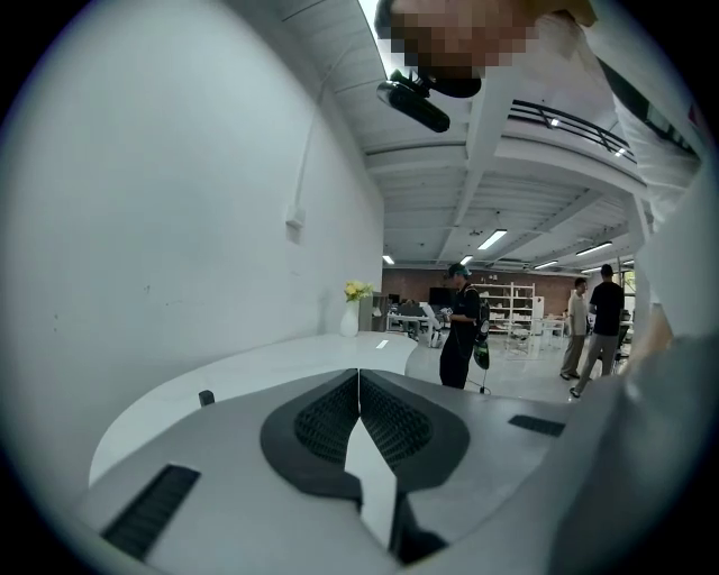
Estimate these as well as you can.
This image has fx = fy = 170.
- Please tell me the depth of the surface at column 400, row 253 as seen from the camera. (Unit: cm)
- Around 454.9 cm
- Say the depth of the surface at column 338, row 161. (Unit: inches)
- Around 44.1 in
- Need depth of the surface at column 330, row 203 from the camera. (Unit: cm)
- Around 108.1 cm
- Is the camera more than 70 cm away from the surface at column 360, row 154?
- Yes
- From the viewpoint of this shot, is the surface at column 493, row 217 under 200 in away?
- Yes
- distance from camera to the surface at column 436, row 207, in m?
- Around 2.671 m
